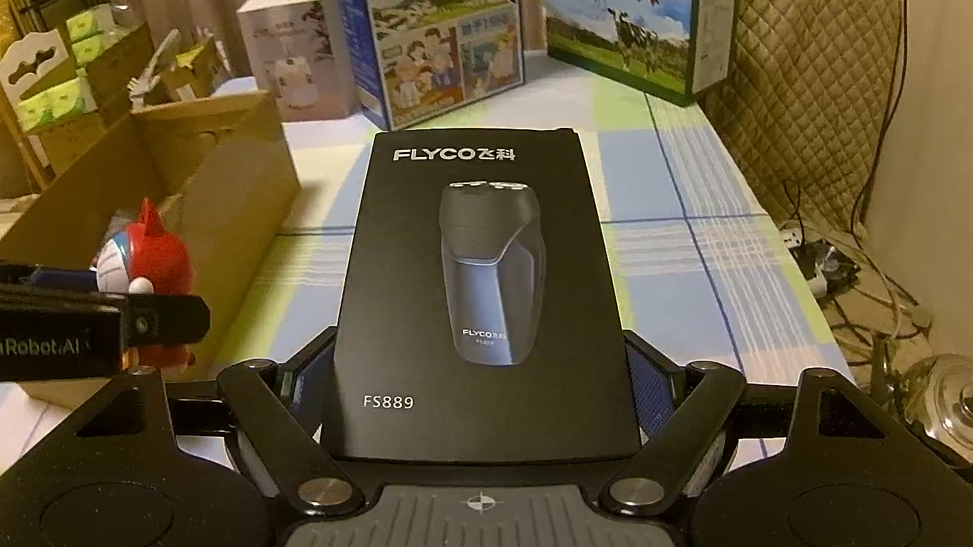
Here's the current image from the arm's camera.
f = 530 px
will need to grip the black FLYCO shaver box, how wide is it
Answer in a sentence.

I'd say 6.9 cm.

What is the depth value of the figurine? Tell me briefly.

Somewhere near 18.0 cm.

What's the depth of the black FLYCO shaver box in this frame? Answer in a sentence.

The black FLYCO shaver box sits about 13.4 cm away.

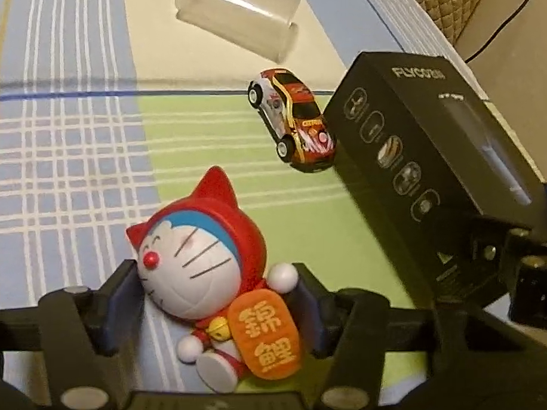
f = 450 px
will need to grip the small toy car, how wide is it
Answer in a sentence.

I'd say 3.0 cm.

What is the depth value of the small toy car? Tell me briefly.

Somewhere near 22.6 cm.

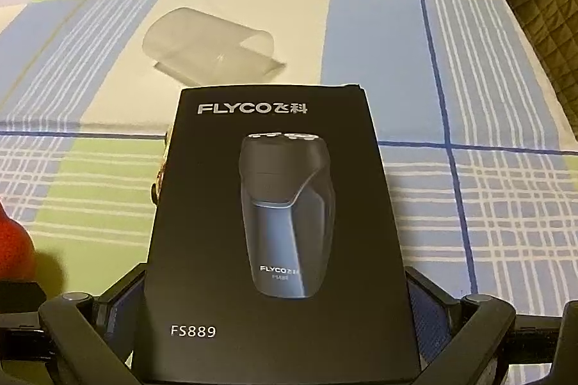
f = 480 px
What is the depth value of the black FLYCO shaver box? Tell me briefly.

Somewhere near 13.5 cm.

